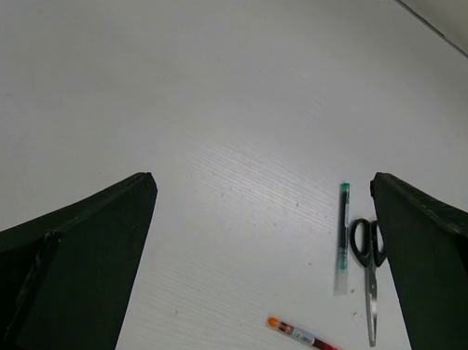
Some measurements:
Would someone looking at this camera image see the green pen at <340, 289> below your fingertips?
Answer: Yes
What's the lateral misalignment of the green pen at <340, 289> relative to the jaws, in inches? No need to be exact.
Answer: 3 in to the right
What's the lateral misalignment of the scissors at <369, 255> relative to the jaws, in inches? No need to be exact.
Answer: 5 in to the right
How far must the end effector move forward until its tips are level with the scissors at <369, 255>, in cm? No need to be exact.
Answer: About 10 cm
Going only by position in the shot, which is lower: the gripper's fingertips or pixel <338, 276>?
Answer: Pixel <338, 276>
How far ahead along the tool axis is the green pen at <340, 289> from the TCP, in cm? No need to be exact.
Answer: About 6 cm
